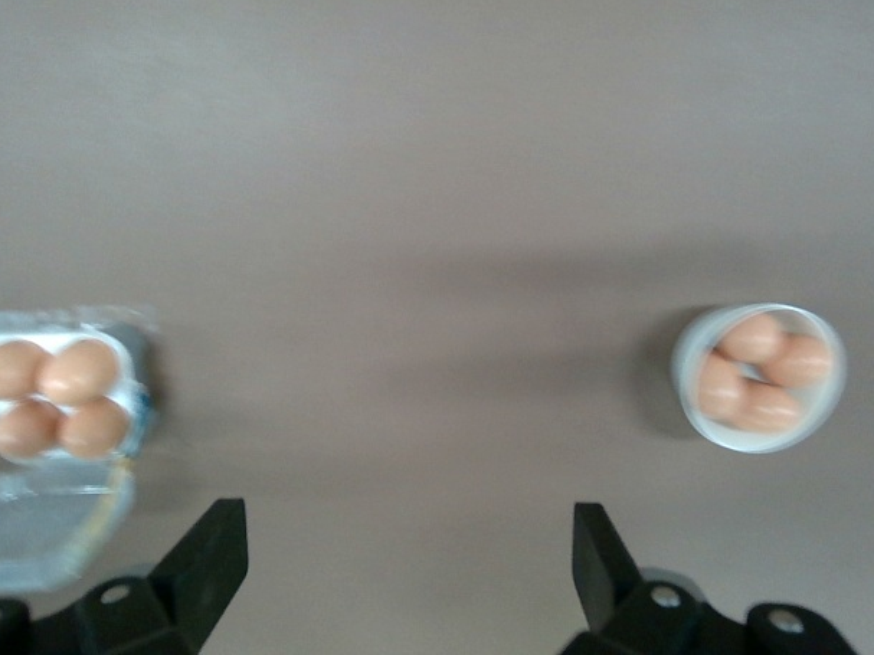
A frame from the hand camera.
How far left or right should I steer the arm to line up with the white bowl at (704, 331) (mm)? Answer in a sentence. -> The off-center distance of the white bowl at (704, 331) from the gripper centerline is 203 millimeters right.
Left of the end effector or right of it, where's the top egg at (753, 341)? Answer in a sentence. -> In this image, the top egg at (753, 341) sits on the gripper's right.
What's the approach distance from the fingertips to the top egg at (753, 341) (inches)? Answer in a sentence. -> The approach depth from the fingertips to the top egg at (753, 341) is about 9.4 inches.
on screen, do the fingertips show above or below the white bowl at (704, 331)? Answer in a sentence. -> In the picture, the fingertips are below the white bowl at (704, 331).
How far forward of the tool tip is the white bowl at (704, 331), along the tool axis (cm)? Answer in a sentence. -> In the pointing direction, the distance still to close between the jaws and the white bowl at (704, 331) is 25.4 centimeters.
